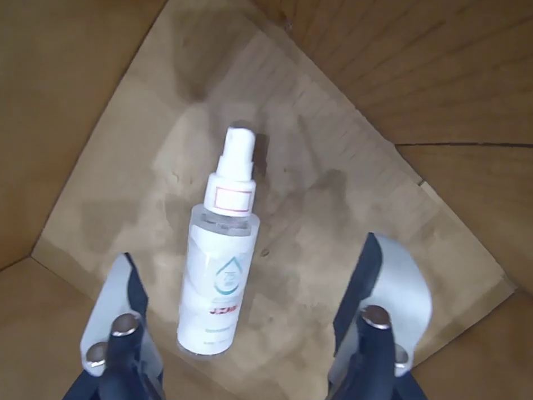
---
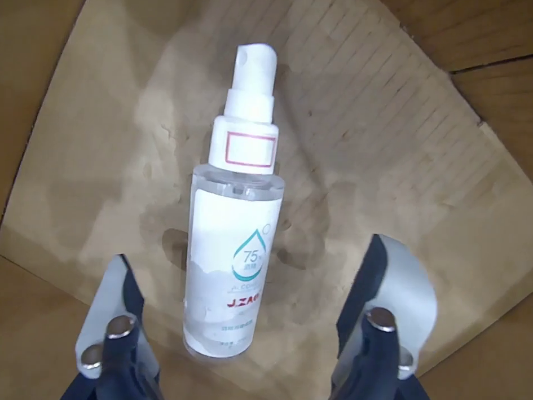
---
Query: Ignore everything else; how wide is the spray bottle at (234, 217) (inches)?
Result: 1.4 inches
